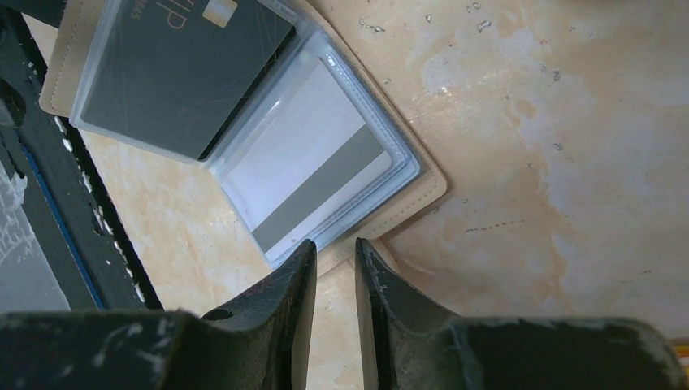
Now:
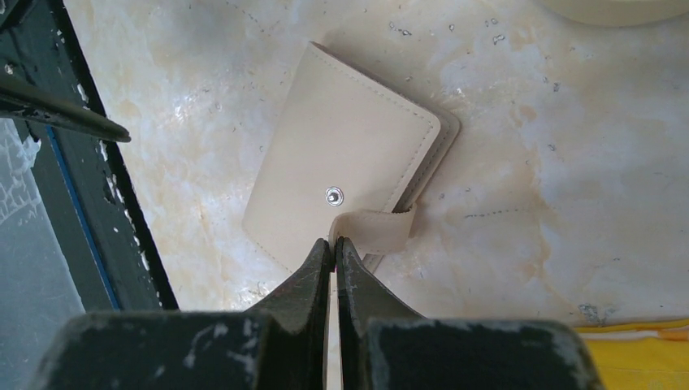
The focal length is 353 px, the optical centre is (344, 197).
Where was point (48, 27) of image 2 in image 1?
[19, 59]
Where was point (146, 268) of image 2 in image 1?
[142, 300]
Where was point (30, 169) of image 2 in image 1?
[21, 206]
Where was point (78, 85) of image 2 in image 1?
[55, 118]
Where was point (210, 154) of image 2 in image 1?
[190, 179]
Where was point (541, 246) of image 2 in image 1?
[555, 260]
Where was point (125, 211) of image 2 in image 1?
[115, 243]
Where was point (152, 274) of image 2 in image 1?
[148, 305]
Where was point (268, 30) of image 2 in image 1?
hidden
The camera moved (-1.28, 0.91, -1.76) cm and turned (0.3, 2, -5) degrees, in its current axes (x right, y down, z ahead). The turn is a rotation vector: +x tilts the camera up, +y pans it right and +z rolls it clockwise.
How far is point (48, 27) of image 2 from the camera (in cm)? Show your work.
Match in image 1: (19, 59)
Lens distortion: small
With the camera's turn undone = (19, 59) rotated by (-0.3, -2, 5) degrees = (10, 27)
Disparity in x = 10 - 48 = -38 px
Pixels from centre = 10 - 344 = -334 px
Depth = (focal length · move right - pixels from centre · move ahead) / disparity = (353 · (-1.28) - (-334) · (-1.76)) / (-38) = (-451.84 - 587.84) / (-38) = -1039.68 / (-38) = 27.4 cm
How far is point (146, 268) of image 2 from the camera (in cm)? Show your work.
Match in image 1: (142, 300)
Lens distortion: small
With the camera's turn undone = (142, 300) rotated by (-0.3, -2, 5) degrees = (116, 285)
Disparity in x = 116 - 146 = -30 px
Pixels from centre = 116 - 344 = -228 px
Depth = (focal length · move right - pixels from centre · move ahead) / disparity = (353 · (-1.28) - (-228) · (-1.76)) / (-30) = (-451.84 - 401.28) / (-30) = -853.12 / (-30) = 28.4 cm
